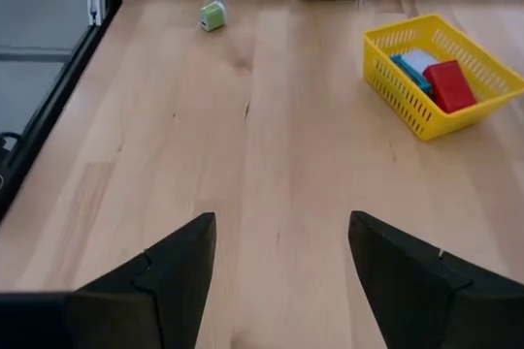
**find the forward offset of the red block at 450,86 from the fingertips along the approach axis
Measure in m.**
Approximately 0.267 m.

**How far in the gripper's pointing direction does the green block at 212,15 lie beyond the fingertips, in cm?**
41.9 cm more.

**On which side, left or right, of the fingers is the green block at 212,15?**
Hmm, left.

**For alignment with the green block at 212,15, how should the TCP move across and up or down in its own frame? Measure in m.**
It's 0.078 m left and 0.111 m up.

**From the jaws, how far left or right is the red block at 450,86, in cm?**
That's 20.5 cm right.

